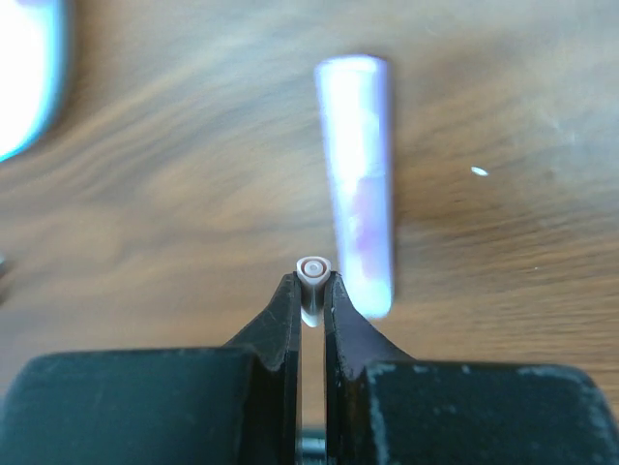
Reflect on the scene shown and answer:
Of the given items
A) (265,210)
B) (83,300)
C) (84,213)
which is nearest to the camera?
(265,210)

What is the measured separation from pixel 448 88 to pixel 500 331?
12.0 centimetres

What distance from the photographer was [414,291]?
0.196m

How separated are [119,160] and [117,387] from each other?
22.7 centimetres

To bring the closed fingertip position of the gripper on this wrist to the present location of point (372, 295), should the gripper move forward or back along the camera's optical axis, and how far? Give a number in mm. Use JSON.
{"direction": "forward", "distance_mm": 40}

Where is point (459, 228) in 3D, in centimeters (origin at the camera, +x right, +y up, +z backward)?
(6.5, 0.5, -17.4)

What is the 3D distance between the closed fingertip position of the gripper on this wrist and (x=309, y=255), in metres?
0.060

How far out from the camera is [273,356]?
7.4cm

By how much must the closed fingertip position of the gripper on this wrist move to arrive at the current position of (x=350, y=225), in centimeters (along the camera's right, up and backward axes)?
(1.7, 2.4, -2.9)

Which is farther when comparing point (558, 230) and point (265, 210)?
point (265, 210)

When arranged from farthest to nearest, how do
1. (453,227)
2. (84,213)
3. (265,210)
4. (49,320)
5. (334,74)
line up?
(49,320) > (84,213) > (265,210) > (453,227) > (334,74)

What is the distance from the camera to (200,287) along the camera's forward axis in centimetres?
25.0

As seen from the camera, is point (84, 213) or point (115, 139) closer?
point (115, 139)

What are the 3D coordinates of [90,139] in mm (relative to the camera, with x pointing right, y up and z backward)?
(-137, 60, -227)

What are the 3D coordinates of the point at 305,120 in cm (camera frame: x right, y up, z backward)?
(-0.6, 5.5, -17.7)

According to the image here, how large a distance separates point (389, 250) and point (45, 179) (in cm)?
23.7

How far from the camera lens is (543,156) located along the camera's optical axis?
5.90 inches

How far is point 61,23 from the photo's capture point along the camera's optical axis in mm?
192

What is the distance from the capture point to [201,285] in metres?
0.249

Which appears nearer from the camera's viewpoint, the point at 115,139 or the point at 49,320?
the point at 115,139

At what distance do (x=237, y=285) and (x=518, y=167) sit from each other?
167 millimetres

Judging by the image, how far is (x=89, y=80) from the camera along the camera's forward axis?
20.9 cm

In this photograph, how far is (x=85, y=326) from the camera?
1.053 feet

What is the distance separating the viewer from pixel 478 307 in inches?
7.41

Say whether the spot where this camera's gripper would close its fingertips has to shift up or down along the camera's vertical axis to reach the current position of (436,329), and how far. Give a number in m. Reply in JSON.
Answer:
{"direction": "down", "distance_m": 0.031}

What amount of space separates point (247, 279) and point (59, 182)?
146 mm

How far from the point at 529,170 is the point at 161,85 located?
18.0 cm
